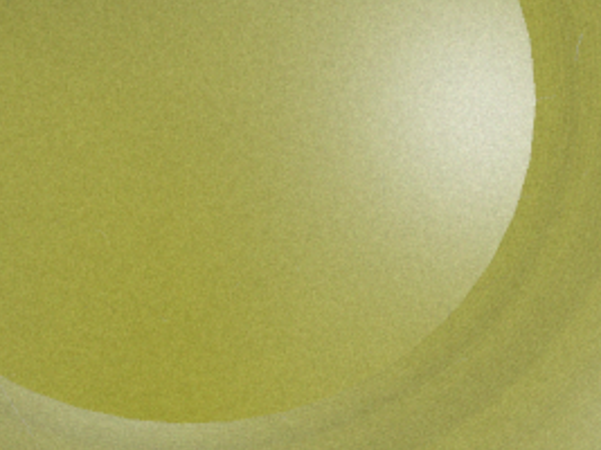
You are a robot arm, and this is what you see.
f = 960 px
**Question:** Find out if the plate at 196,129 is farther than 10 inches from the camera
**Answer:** no

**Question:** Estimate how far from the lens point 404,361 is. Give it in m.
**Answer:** Close to 0.218 metres.

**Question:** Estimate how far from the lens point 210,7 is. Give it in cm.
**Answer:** About 17.8 centimetres.

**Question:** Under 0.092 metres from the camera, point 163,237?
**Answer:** no

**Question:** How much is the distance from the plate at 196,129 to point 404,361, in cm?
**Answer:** 7.2 centimetres or so.

